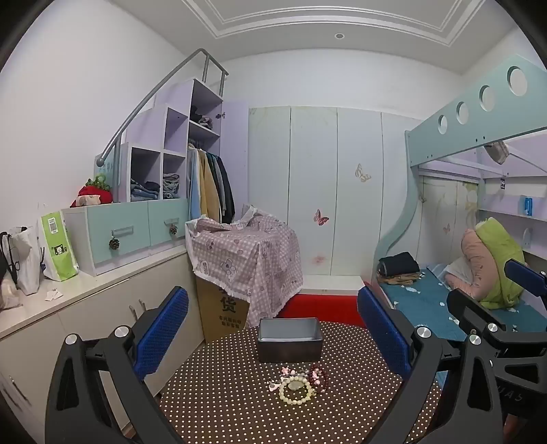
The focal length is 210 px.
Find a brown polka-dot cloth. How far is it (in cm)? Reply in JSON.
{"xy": [219, 398], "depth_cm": 29.7}
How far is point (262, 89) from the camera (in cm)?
169.6
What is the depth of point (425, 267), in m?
1.571
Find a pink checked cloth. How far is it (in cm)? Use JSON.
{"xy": [251, 256], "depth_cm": 106.9}
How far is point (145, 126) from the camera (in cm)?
103.9
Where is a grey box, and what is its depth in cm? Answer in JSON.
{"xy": [283, 340], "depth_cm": 40.7}
